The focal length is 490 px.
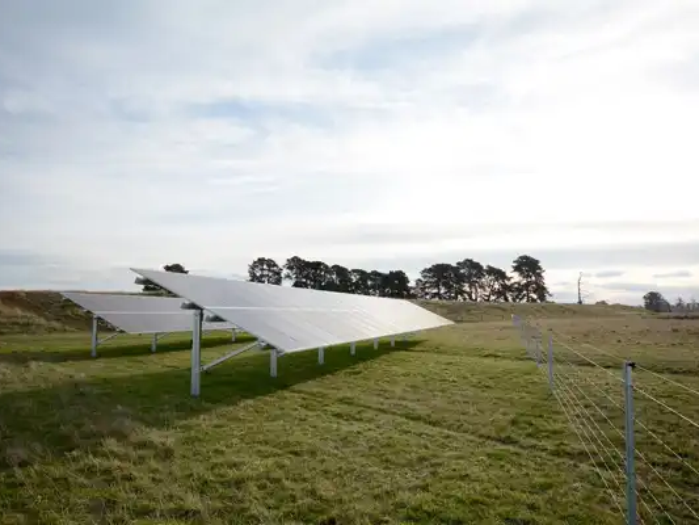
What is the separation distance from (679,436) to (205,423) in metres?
8.80

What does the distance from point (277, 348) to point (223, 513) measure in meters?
5.38

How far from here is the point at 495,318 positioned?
214ft

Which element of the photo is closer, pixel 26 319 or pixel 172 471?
pixel 172 471

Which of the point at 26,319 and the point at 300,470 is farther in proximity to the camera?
the point at 26,319

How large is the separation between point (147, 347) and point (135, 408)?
48.3 feet

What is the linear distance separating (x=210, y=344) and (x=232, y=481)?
20.2 meters

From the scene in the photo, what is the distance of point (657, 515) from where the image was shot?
19.0 feet

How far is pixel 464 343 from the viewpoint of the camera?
26208 millimetres

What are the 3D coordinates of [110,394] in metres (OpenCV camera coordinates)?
(-5.86, 3.25, 12.29)

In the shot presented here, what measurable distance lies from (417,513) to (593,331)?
34.3 metres

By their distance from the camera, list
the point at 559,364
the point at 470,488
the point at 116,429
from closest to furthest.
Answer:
the point at 470,488 → the point at 116,429 → the point at 559,364

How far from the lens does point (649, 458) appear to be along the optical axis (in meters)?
7.69

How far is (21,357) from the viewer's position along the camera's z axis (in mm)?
19587

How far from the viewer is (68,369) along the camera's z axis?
16549 mm

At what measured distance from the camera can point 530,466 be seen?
7342mm

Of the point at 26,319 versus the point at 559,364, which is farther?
the point at 26,319

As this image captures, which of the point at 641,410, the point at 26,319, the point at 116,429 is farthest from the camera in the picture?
the point at 26,319

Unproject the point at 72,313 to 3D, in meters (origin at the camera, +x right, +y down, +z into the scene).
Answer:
(-25.86, 4.75, 46.87)

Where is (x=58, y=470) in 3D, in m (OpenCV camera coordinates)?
(-4.02, 2.87, 6.92)

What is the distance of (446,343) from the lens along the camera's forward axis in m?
26.5

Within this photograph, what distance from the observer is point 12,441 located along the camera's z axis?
8.16 meters

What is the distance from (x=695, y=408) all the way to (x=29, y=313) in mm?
48494
